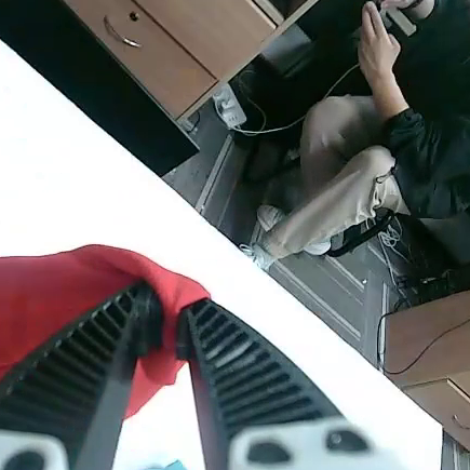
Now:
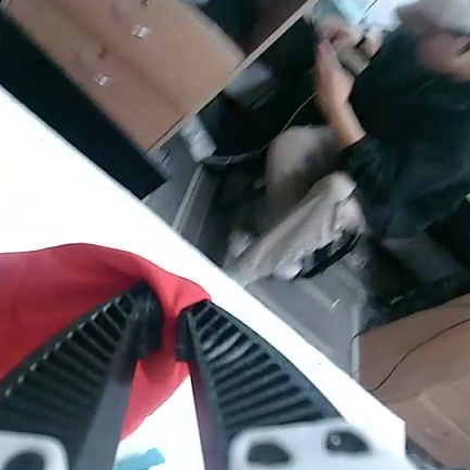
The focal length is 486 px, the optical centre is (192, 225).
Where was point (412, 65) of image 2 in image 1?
[464, 31]
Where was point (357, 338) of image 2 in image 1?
[384, 320]
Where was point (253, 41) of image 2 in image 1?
[294, 1]
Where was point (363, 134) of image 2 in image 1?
[406, 106]
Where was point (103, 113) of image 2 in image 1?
[131, 78]
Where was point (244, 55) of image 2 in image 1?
[284, 16]
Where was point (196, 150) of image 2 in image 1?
[227, 118]
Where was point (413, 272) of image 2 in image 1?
[448, 253]
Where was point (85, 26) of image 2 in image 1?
out of view
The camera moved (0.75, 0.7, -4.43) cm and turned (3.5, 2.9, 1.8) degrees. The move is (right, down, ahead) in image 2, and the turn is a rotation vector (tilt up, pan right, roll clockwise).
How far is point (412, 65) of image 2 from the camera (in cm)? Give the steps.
Match in image 1: (464, 31)
Lens distortion: small
Without the rotation = (464, 31) rotated by (-3.5, -2.9, -1.8) degrees = (422, 62)
Shift in x = 422 − 412 = 10 px
Pixels from centre = 422 − 192 = 230 px
Depth = (focal length × move right − pixels from centre × move ahead) ÷ shift = (486 × 0.75 − 230 × (-4.43)) ÷ 10 = (364.5 − (-1018.9)) ÷ 10 = 1383.4 ÷ 10 = 138.3 cm
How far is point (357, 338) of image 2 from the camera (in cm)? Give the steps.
Match in image 1: (384, 320)
Lens distortion: small
Without the rotation = (384, 320) rotated by (-3.5, -2.9, -1.8) degrees = (362, 343)
Shift in x = 362 − 357 = 5 px, too small to triangulate
Depth ≈ 201.6 cm
